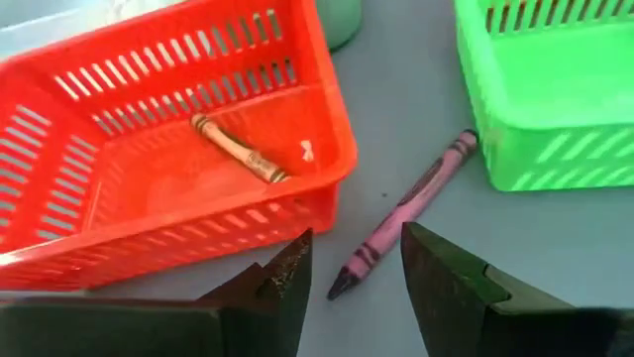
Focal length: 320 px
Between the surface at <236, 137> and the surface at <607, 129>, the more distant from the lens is the surface at <236, 137>.
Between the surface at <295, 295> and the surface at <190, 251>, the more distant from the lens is the surface at <190, 251>.
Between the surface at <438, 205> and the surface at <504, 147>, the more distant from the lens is the surface at <438, 205>.
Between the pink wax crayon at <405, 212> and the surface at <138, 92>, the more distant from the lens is the surface at <138, 92>.
